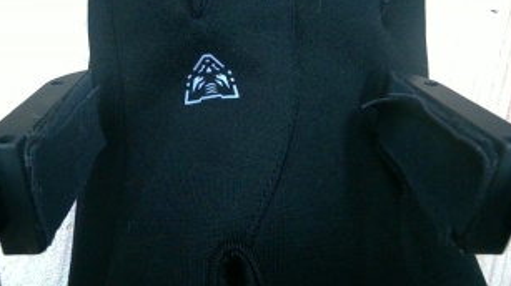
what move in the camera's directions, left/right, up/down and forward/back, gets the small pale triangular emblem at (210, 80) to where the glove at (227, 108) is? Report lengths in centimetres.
right 0.5; down 0.8; back 0.3

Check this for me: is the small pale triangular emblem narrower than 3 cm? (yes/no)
yes

